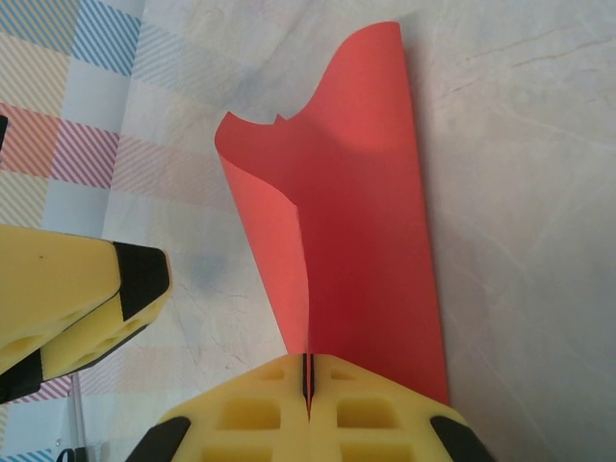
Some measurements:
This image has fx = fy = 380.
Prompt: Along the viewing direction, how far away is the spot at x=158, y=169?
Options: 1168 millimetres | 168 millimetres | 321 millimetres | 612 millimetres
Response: 321 millimetres

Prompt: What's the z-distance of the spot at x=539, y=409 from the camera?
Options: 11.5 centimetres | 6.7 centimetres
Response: 6.7 centimetres

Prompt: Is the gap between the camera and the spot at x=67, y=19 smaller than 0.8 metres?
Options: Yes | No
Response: Yes

